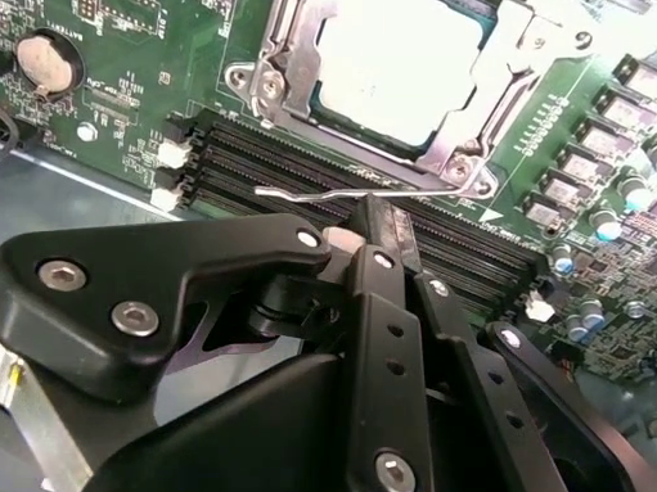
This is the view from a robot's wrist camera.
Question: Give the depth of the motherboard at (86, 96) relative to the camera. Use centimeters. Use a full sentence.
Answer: From the viewpoint of this photo, the motherboard at (86, 96) is 19.6 cm away.

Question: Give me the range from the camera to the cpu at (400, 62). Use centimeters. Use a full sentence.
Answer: Seen from the camera, the cpu at (400, 62) lies at a depth of 15.7 cm.

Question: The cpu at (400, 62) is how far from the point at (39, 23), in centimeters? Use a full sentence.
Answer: The cpu at (400, 62) lies at a distance from the point at (39, 23) of about 12.8 cm.

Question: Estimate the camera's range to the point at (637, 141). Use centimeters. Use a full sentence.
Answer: The point at (637, 141) appears at a camera distance of 16.5 cm.

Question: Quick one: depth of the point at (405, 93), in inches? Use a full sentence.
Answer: The z-distance from the camera to the point at (405, 93) is 6.4 in.

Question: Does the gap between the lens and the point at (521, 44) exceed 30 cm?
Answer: No

